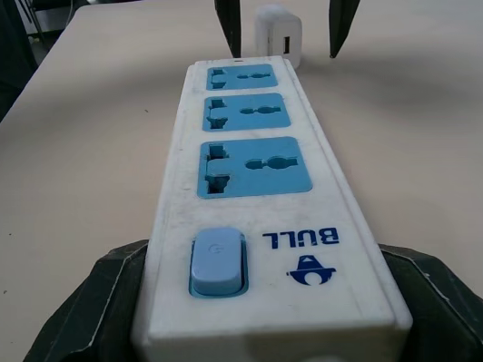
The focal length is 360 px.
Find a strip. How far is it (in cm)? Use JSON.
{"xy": [258, 190], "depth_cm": 9.7}
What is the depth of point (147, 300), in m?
0.07
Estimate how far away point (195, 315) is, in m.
0.07
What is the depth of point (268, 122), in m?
0.13
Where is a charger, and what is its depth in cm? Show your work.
Pixel: (279, 33)
Edge pixels: (255, 36), (301, 36)
Apparent span = 301 - 255 = 46 px
Real span: about 3.2 cm
Depth = focal length * real span / apparent span = 360 * 3.2 / 46 = 25.0 cm
